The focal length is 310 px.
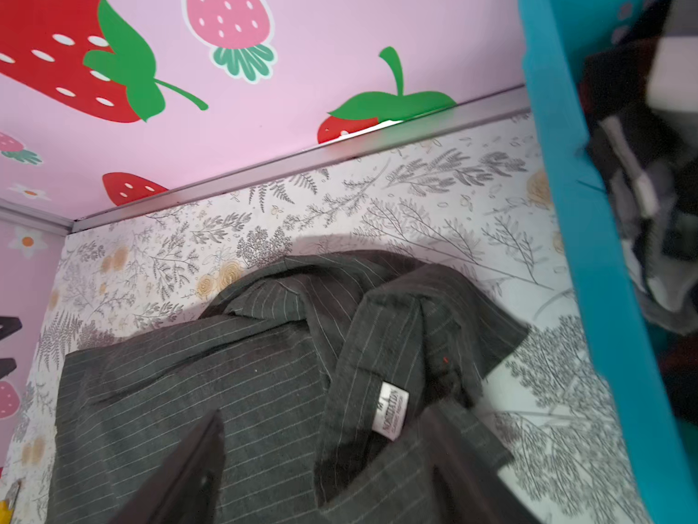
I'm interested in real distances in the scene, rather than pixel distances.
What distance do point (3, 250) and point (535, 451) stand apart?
873 millimetres

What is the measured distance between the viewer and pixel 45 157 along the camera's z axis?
0.406 meters

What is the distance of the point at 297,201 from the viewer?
1.112 ft

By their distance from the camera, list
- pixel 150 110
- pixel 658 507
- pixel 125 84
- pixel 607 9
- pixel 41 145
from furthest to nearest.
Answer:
pixel 41 145
pixel 150 110
pixel 125 84
pixel 607 9
pixel 658 507

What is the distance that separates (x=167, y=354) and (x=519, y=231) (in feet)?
1.141

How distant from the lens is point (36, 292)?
0.587 metres

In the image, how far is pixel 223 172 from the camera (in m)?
0.427

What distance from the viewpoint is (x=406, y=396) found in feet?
0.754

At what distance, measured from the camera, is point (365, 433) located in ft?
0.758

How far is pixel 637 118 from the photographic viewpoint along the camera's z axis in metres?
0.148

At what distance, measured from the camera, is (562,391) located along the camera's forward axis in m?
0.209

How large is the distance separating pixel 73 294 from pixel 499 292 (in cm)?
67.1

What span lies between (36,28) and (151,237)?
0.268 meters

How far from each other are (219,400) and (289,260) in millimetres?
139

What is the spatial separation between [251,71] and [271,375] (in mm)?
258

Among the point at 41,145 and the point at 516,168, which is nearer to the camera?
the point at 516,168

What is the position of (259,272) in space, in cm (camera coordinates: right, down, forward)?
(-9.2, 1.0, 30.9)

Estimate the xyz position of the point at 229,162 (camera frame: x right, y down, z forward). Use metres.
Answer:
(-0.165, -0.128, 0.407)

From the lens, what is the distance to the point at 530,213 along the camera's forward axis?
0.239 metres

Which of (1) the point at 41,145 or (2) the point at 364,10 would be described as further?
(1) the point at 41,145

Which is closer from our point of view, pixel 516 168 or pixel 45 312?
pixel 516 168

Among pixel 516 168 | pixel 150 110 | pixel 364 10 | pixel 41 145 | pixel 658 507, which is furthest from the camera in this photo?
pixel 41 145

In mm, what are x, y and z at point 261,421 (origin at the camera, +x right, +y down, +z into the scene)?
(-77, 129, 268)
